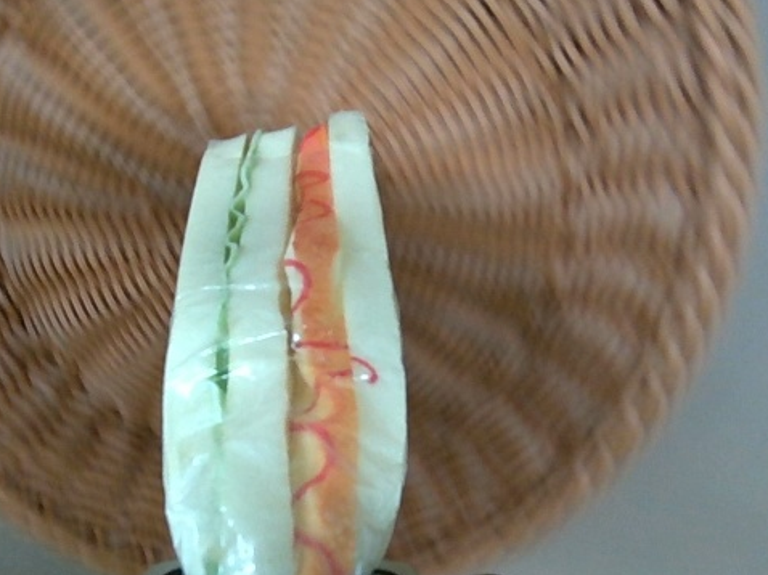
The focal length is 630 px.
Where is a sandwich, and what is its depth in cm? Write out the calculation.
Position in the image: (285, 405)
Opposite edges: (163, 411), (405, 411)
Apparent size = 405 - 163 = 242 px
True size: about 4.6 cm
Depth = focal length * true size / apparent size = 630 * 4.6 / 242 = 12.0 cm
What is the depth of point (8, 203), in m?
0.230
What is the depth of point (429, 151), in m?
0.217
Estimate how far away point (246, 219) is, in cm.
14.0
